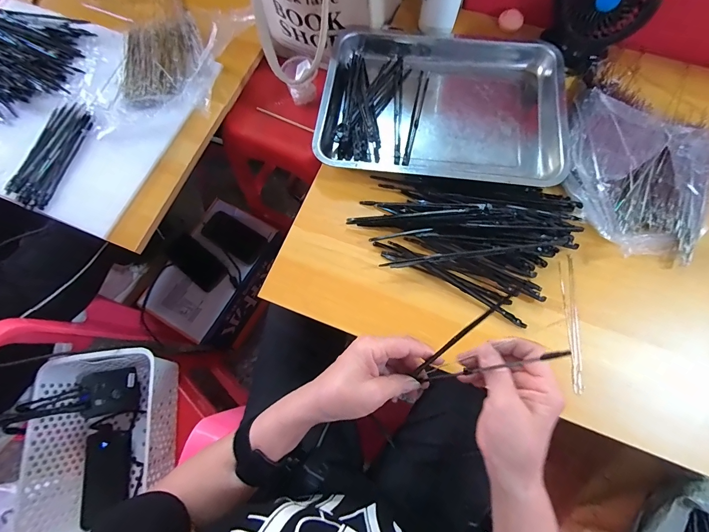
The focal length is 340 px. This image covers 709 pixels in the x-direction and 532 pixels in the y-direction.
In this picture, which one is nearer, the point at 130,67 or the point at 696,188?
the point at 696,188

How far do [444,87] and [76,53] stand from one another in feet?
2.264

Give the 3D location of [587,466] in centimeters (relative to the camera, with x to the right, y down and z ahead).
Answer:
(37.8, 32.4, 53.8)

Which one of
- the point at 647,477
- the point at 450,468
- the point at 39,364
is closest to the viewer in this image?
the point at 450,468

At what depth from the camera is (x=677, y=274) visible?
1.393ft

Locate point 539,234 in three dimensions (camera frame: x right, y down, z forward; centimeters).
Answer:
(23.6, -4.0, 42.2)

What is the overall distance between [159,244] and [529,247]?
93.9 cm

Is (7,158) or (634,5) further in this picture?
(7,158)

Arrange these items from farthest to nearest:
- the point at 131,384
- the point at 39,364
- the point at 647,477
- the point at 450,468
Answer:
the point at 131,384 > the point at 39,364 > the point at 647,477 > the point at 450,468

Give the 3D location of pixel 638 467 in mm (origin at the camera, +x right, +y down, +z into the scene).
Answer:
(420, 298, 490)

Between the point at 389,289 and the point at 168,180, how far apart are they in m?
0.395

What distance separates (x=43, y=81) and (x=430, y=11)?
69.3 centimetres

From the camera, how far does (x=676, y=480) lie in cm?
41.5

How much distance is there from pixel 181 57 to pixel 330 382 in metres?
0.646

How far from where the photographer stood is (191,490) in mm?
327

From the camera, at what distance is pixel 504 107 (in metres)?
0.508

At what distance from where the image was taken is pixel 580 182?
1.426 ft

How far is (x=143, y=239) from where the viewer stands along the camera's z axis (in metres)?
0.534

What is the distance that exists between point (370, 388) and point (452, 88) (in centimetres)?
46.6

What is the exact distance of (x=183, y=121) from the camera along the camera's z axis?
589mm

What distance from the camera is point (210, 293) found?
81.5 centimetres

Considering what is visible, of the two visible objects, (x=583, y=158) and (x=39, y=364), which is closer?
(x=583, y=158)

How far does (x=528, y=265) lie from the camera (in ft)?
1.386
